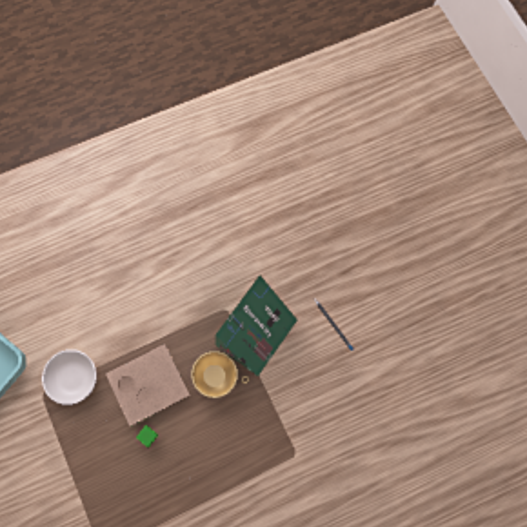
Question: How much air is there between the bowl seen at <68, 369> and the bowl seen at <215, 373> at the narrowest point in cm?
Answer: 18.0

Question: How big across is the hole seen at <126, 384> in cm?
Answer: 3.3

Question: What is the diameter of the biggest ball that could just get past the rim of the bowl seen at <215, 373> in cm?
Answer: 8.0

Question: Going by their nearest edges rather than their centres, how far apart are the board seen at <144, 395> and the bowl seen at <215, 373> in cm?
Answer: 1.9

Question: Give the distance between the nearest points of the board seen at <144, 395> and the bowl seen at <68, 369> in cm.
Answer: 1.9

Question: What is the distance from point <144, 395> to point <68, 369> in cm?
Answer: 15.7

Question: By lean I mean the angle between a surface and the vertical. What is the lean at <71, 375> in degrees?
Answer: 89

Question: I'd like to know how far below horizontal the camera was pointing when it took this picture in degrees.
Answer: 74

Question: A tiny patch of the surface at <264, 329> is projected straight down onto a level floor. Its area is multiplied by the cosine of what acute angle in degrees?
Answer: 50

